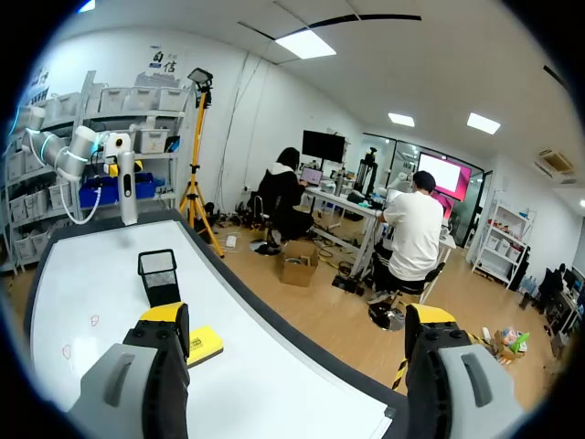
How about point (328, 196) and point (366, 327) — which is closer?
point (366, 327)

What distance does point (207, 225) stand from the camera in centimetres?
182.2

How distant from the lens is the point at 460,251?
11.626 feet

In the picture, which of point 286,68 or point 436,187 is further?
point 286,68

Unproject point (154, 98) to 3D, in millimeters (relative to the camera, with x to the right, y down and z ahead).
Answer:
(-1378, -1215, 1175)

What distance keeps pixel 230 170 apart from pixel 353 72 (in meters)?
2.619

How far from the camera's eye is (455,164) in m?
1.372

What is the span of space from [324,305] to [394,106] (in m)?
4.044

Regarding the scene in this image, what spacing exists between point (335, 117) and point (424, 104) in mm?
2209

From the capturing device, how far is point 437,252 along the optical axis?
43.14 inches

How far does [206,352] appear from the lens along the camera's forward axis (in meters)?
0.222

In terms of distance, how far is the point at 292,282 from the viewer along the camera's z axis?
168.3 centimetres

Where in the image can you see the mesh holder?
[157, 275]

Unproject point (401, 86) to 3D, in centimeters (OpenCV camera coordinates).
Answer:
(175.7, -231.3, 227.3)

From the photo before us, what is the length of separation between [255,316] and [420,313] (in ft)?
1.124

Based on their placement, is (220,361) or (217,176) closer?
(220,361)

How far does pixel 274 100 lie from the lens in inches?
108.69

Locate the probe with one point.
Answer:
(126,187)

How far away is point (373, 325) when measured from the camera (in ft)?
4.381

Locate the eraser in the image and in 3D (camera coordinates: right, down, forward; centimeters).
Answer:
(206,343), at (-14.4, 18.9, 23.8)
